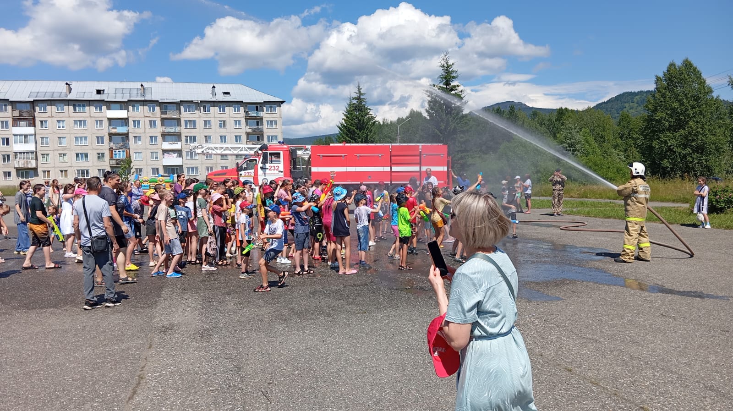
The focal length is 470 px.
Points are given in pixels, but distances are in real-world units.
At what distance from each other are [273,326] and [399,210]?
4.99 meters

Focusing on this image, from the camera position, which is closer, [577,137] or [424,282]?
[424,282]

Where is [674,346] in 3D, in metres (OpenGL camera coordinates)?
(3.47, -1.59, -5.30)

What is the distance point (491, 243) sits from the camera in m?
2.29

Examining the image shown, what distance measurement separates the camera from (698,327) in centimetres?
595

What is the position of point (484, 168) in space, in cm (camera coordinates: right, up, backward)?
(928, 289, -3716)

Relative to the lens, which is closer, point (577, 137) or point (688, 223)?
point (688, 223)

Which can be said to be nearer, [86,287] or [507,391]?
[507,391]

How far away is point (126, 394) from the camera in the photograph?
14.1 ft

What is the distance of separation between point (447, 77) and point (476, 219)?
34.3 m

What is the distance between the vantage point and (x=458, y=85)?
3519 cm

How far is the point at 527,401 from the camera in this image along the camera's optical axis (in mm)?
2271

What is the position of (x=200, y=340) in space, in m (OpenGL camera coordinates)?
(-2.00, -1.64, -5.70)

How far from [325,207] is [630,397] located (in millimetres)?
6957

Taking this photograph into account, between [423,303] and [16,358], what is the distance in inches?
202

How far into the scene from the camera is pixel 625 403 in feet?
13.2

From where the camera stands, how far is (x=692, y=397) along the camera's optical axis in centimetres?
412

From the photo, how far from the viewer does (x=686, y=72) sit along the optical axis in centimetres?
4828

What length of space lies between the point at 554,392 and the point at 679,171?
5136 cm

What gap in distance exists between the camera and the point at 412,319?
20.9 ft

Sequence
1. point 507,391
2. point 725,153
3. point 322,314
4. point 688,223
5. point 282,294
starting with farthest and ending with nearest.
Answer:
point 725,153
point 688,223
point 282,294
point 322,314
point 507,391

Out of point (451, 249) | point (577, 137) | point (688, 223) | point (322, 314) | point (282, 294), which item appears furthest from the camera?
point (577, 137)

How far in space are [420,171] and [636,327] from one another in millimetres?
18869
